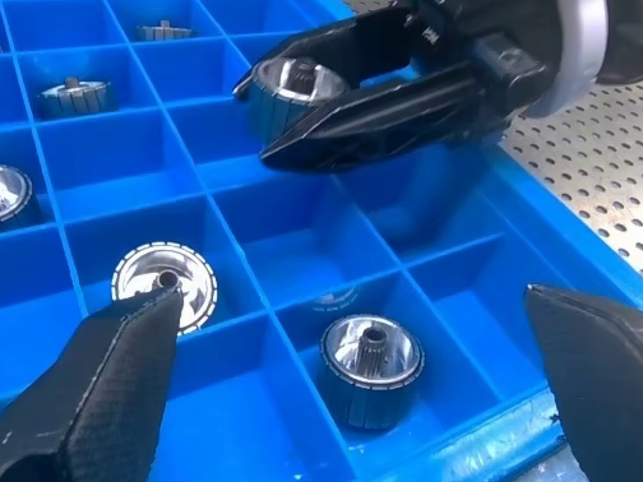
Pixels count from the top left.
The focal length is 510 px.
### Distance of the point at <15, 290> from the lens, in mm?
175 millimeters.

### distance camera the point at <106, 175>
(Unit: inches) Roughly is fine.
9 inches.

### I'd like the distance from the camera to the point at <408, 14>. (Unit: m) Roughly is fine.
0.21 meters.

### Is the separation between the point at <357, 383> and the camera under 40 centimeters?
Yes.

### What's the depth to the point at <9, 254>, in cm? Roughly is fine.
17 centimeters.

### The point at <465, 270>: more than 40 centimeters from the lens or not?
No.

